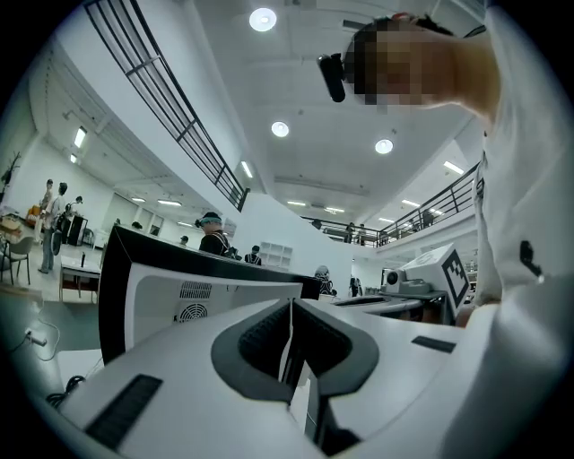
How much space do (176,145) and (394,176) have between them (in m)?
5.962

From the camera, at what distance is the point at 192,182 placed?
7.657 feet

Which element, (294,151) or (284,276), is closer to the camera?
(284,276)

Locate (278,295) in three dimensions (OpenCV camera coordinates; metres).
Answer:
(-0.037, 0.193, 0.387)

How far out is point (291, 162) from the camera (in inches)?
174.91

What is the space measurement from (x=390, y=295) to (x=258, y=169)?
506.7 cm

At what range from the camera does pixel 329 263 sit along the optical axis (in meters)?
3.763

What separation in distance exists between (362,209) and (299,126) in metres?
4.533

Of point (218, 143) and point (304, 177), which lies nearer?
point (218, 143)

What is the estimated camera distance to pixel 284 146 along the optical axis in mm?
3871

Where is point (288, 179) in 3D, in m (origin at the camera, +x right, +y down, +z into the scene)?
(-0.092, -2.146, 5.326)

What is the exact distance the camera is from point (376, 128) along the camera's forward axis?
2.652 m

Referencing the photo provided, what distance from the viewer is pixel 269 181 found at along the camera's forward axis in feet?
17.494

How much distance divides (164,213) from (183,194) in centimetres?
210.6

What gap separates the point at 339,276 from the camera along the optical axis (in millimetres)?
3630

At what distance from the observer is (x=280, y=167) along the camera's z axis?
4.748 m

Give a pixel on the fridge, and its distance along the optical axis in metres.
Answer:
(180,288), 0.258 metres

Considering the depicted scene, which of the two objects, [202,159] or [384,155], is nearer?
[202,159]
